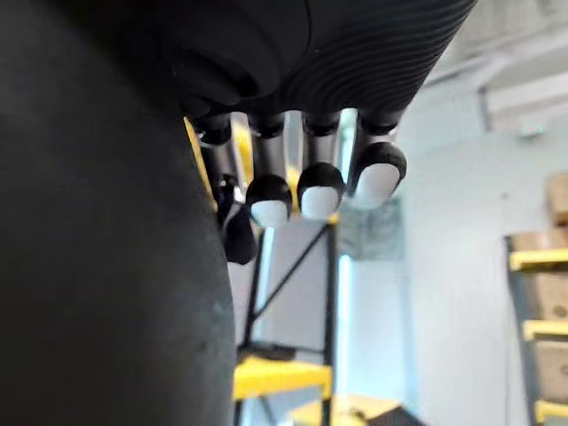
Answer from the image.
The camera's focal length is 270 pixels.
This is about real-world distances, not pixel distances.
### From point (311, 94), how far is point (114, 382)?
8.2 centimeters.

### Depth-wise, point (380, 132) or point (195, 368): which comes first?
Point (195, 368).

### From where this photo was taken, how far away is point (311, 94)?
7.7 centimeters.

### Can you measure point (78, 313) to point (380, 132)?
10.4 centimeters.

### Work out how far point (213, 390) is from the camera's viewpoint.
7.0 centimeters.

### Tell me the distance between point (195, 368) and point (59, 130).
5.6 centimeters.

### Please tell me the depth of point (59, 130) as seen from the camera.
4.1 centimeters.

